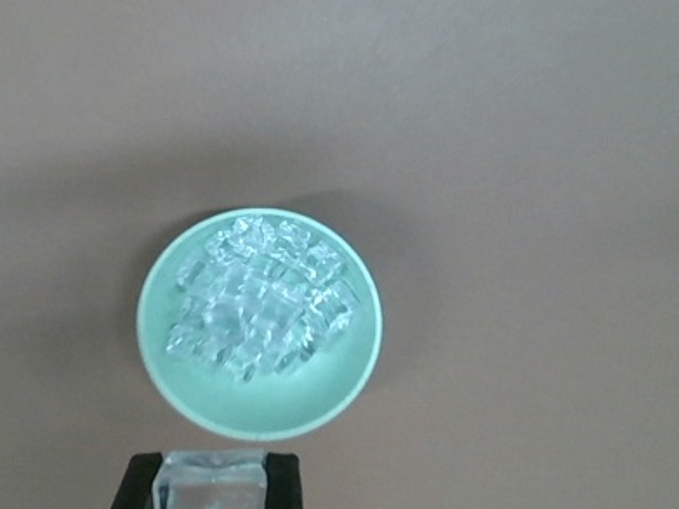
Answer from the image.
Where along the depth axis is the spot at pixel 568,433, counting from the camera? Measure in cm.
Estimated at 45.2 cm.

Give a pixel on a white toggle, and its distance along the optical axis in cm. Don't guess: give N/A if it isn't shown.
N/A

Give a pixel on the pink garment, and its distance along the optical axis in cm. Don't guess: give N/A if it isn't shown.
N/A

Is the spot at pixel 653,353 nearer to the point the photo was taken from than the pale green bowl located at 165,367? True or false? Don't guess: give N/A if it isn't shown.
false

